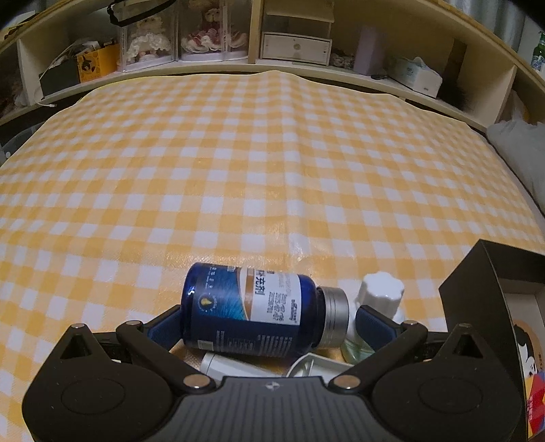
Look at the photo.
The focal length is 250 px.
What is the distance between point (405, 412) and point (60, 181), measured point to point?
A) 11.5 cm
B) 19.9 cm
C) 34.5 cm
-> C
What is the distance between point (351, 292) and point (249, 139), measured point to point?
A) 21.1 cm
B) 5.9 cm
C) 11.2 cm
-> A
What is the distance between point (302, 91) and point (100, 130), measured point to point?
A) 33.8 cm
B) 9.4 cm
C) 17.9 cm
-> A
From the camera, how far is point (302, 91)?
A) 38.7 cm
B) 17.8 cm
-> A
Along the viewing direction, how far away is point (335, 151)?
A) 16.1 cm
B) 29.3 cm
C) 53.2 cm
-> B
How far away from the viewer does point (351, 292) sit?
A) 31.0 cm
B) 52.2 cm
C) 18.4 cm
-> C
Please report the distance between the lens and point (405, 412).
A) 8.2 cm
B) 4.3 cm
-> B
